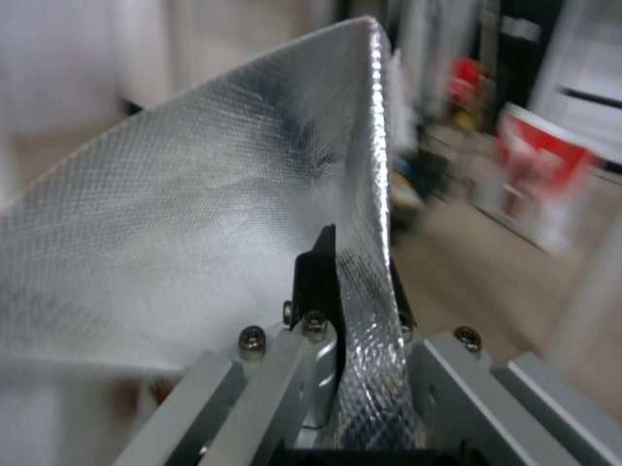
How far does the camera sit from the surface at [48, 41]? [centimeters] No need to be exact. 107 centimeters.
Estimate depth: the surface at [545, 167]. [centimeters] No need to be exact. 101 centimeters.
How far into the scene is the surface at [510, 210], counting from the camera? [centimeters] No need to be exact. 115 centimeters.
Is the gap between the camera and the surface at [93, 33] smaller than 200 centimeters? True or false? True.
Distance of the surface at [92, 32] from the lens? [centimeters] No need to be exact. 116 centimeters.
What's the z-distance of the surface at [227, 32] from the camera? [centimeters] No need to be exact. 106 centimeters.
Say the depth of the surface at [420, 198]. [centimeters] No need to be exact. 107 centimeters.
